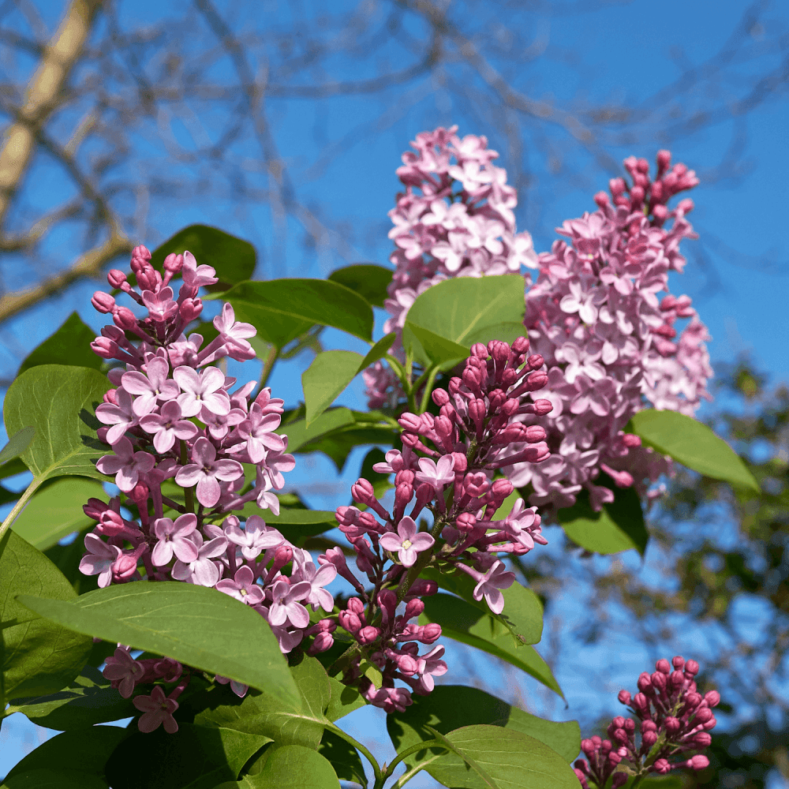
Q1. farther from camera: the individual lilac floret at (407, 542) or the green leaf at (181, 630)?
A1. The individual lilac floret.

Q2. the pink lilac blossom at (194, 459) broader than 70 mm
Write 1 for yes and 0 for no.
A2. 0

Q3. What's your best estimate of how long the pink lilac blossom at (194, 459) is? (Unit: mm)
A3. Around 119 mm.

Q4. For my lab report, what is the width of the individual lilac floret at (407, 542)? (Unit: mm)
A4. Around 13 mm.

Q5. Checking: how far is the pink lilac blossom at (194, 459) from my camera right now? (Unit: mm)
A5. Around 314 mm.

